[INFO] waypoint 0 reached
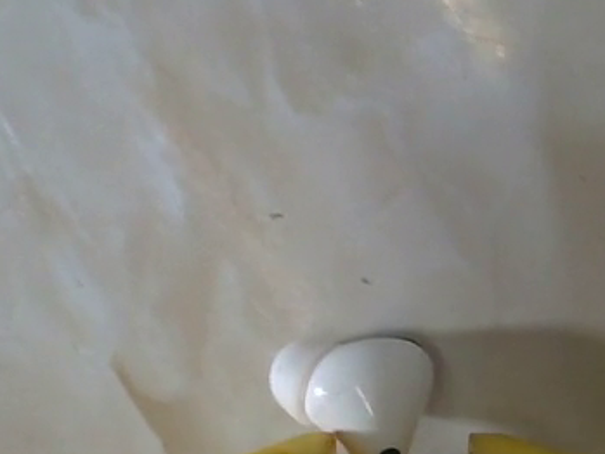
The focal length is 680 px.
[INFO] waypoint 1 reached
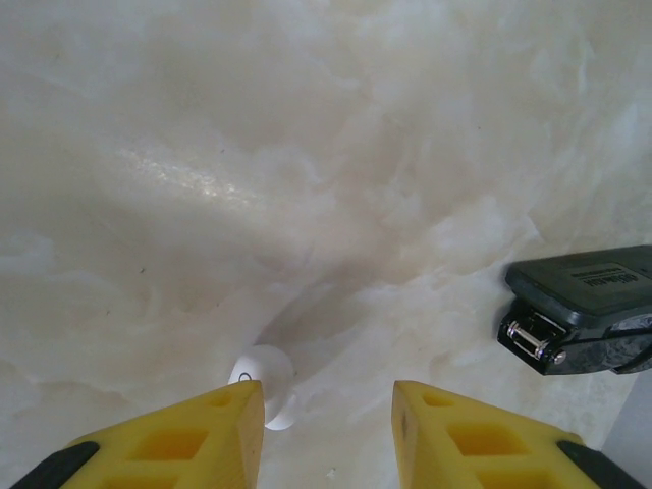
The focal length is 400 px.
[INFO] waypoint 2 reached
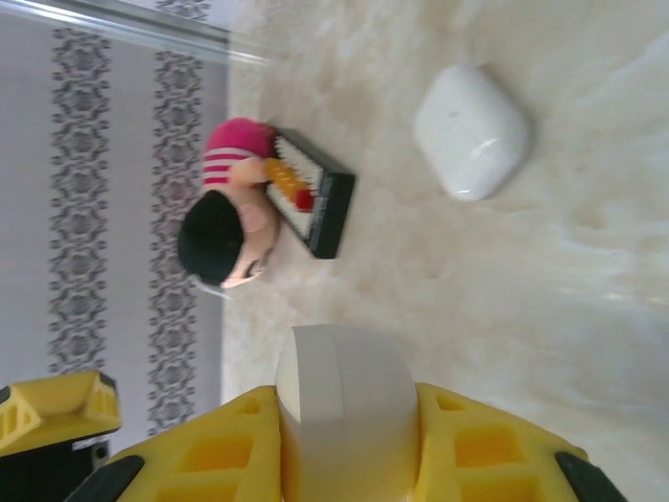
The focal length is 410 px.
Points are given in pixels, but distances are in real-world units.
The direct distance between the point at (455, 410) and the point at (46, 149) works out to 68.5 centimeters.
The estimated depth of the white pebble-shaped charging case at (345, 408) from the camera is 7.3 centimeters.
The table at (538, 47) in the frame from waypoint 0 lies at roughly 8.7 centimeters from the camera.
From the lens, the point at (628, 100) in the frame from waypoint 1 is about 17.3 centimeters away.
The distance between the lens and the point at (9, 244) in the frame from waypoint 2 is 56.2 centimeters.
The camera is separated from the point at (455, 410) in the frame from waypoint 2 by 8.2 centimeters.
